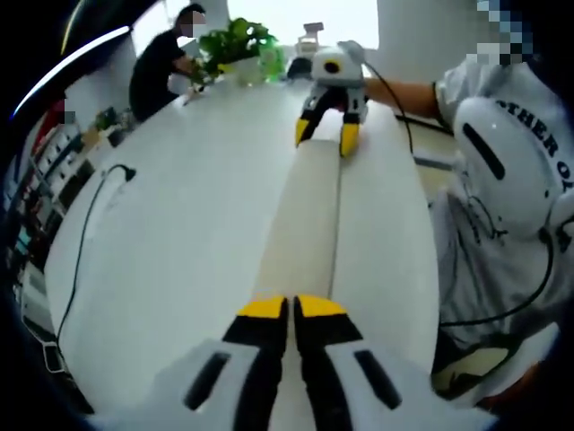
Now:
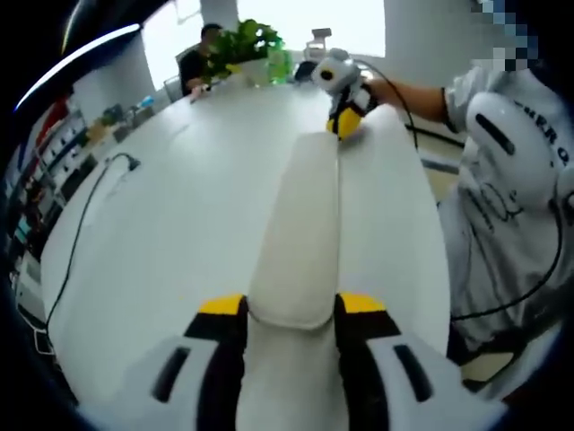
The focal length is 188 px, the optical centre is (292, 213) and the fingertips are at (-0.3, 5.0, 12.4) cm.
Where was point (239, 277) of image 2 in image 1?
[241, 288]
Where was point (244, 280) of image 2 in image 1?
[245, 290]
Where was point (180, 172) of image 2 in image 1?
[178, 182]
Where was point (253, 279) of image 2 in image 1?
[254, 289]
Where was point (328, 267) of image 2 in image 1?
[325, 275]
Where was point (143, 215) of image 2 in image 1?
[144, 227]
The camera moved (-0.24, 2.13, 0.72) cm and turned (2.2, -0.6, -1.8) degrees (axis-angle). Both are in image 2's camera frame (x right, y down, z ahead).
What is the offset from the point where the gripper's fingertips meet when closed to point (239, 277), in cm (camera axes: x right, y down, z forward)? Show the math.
In image 1: (241, 288)
Lens distortion: too large to triangulate
Depth by eye ≈ 14.9 cm
Right of the camera ≈ -4.5 cm
Down from the camera ≈ 5.4 cm
From the fingertips = (right, down, depth) - fingertips = (-4.5, 5.4, 14.9) - (-0.3, 5.0, 12.4) = (-4.2, 0.4, 2.5) cm
Would closing now pinch that exact spot? no
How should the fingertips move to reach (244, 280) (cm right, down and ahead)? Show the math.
In image 1: (245, 290)
Lens distortion: too large to triangulate
Depth by eye ≈ 14.7 cm
Right of the camera ≈ -4.1 cm
Down from the camera ≈ 5.6 cm
From the fingertips = (right, down, depth) - fingertips = (-4.1, 5.6, 14.7) - (-0.3, 5.0, 12.4) = (-3.8, 0.6, 2.3) cm
Would closing now pinch that exact spot? no
